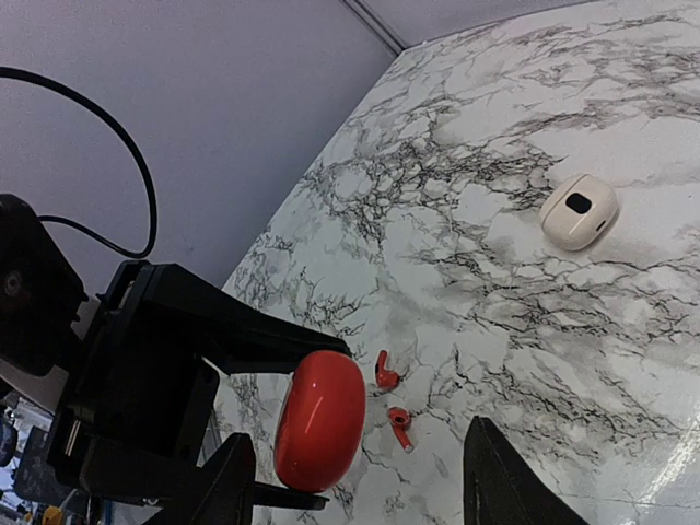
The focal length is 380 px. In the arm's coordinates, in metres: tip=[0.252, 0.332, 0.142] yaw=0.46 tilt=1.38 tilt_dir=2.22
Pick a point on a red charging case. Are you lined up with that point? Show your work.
Red charging case: pixel (322, 420)
Where the gripper would land if it went straight down: (344, 450)
Error right in the image ≈ -0.001 m
Error up in the image ≈ 0.007 m
Image right, in the arm's axes = (cos(yaw), sin(yaw)) = (cos(0.46), sin(0.46)) = (0.896, 0.444)
Image up, in the arm's axes = (-sin(yaw), cos(yaw)) = (-0.444, 0.896)
Move = error right · image right + error up · image up = -0.001 · (0.896, 0.444) + 0.007 · (-0.444, 0.896) = (-0.004, 0.006) m
New position = tip + move = (0.252, 0.332) + (-0.004, 0.006) = (0.248, 0.338) m
Distance to move = √((-0.004)² + 0.006²) = 0.007 m
Lined up (within 0.02 m)? 0.007 < 0.02, so yes
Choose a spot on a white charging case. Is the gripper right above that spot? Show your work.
White charging case: pixel (580, 210)
Where the gripper would land if it went straight down: (344, 450)
Error right in the image ≈ 0.102 m
Error up in the image ≈ 0.131 m
Image right, in the arm's axes = (cos(yaw), sin(yaw)) = (cos(0.46), sin(0.46)) = (0.896, 0.444)
Image up, in the arm's axes = (-sin(yaw), cos(yaw)) = (-0.444, 0.896)
Move = error right · image right + error up · image up = 0.102 · (0.896, 0.444) + 0.131 · (-0.444, 0.896) = (0.033, 0.163) m
New position = tip + move = (0.252, 0.332) + (0.033, 0.163) = (0.285, 0.495) m
Distance to move = √(0.033² + 0.163²) = 0.166 m
Lined up (within 0.02 m)? 0.166 ≥ 0.02, so no
